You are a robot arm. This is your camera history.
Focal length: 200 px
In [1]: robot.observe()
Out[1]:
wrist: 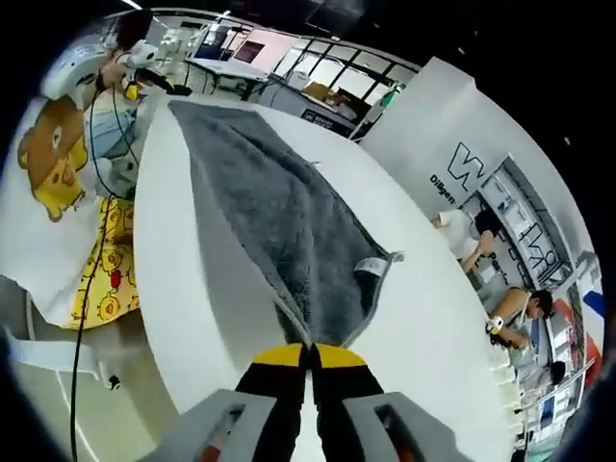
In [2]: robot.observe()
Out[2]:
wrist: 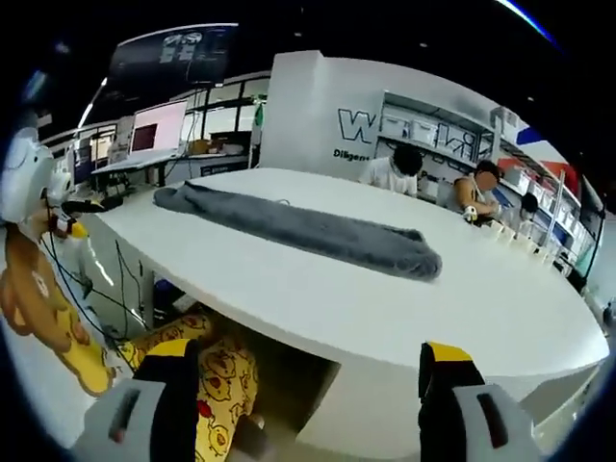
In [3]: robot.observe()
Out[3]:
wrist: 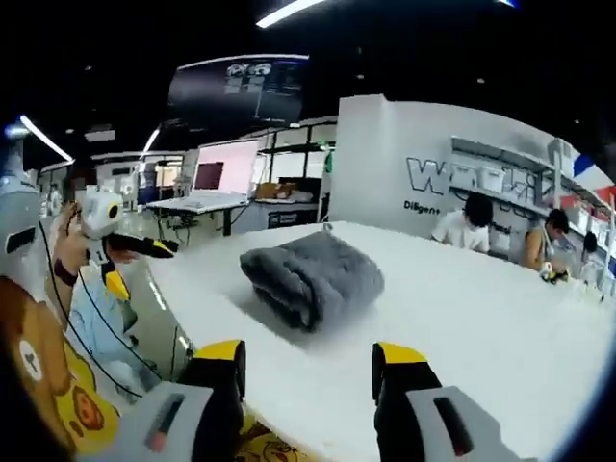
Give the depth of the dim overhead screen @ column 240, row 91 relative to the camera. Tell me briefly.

Maybe 59.8 cm.

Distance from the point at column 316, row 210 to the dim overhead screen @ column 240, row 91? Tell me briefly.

It comes to 234.8 cm.

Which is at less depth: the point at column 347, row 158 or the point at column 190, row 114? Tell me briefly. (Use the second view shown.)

It's the point at column 347, row 158.

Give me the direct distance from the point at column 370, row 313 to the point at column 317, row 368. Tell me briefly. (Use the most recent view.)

It comes to 13.1 cm.

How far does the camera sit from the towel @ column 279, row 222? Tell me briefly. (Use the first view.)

29.2 cm or so.

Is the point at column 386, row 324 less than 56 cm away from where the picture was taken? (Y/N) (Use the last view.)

Y

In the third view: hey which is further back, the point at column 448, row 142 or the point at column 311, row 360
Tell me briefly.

The more distant is the point at column 448, row 142.

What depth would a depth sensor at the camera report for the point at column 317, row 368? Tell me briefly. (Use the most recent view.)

Its depth is about 17.2 cm.

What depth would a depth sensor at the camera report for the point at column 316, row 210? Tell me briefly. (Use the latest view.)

About 291.4 cm.

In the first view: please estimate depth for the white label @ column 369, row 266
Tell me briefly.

Close to 31.3 cm.

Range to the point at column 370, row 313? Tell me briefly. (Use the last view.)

It's roughly 27.3 cm from the lens.

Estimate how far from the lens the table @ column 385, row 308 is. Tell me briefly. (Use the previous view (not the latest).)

23.0 cm from the camera.

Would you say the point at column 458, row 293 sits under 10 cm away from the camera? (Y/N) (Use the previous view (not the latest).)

N

